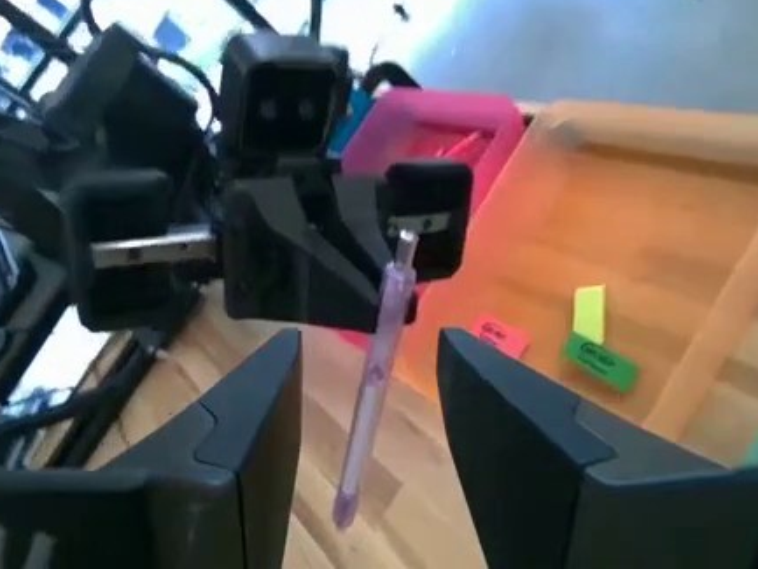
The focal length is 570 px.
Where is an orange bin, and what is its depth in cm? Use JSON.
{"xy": [648, 202], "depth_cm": 42.9}
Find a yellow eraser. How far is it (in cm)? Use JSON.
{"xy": [589, 303], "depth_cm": 41.5}
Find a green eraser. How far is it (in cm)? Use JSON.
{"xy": [604, 365], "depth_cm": 38.1}
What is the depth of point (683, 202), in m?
0.41
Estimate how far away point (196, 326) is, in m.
0.78
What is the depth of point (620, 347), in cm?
39.2
